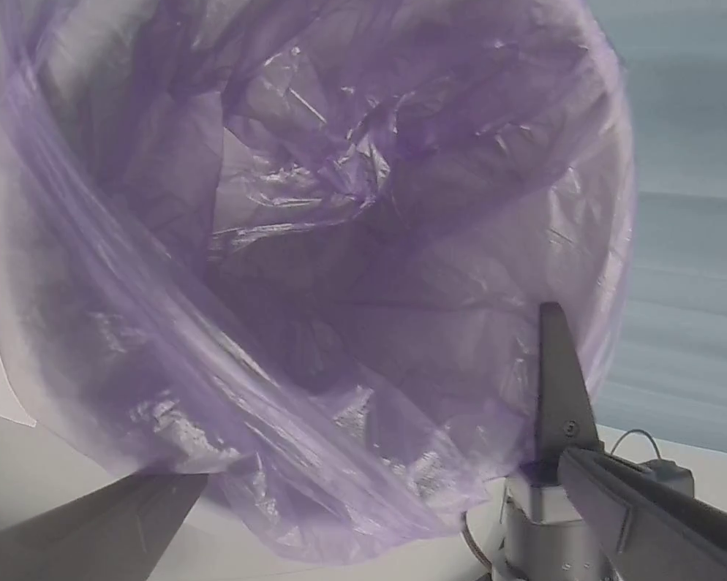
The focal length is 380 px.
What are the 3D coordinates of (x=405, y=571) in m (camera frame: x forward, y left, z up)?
(1.047, -0.128, -0.901)

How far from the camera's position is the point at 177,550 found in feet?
1.560

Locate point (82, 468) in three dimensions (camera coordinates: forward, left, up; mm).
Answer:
(374, 342, -218)

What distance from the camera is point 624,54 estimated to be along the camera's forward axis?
278 mm

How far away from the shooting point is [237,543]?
21.93 inches

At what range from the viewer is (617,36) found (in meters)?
0.256

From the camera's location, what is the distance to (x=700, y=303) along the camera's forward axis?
20.08 inches

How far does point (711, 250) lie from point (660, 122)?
0.813ft

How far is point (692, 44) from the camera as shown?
228 millimetres

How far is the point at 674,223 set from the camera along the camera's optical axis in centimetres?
41.7

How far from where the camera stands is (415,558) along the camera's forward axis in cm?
107.4

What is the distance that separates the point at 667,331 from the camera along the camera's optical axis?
645mm

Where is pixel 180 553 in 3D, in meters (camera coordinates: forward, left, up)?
(0.479, 0.281, -0.404)
